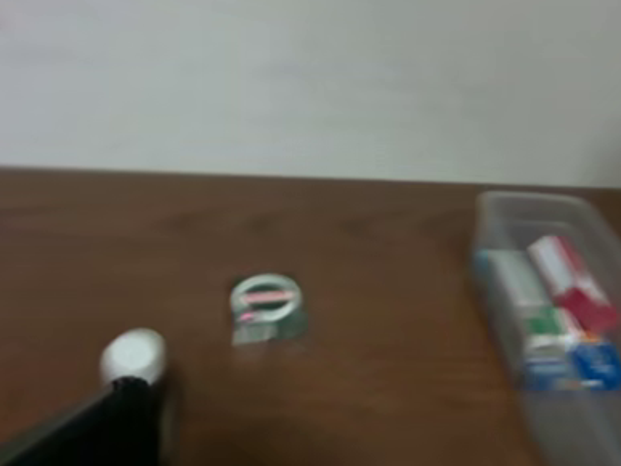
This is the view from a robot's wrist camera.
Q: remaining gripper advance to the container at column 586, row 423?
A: The container at column 586, row 423: 267 millimeters.
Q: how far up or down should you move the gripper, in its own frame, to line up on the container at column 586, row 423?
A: Go 299 millimeters down.
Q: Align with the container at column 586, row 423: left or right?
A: Confirmed: right.
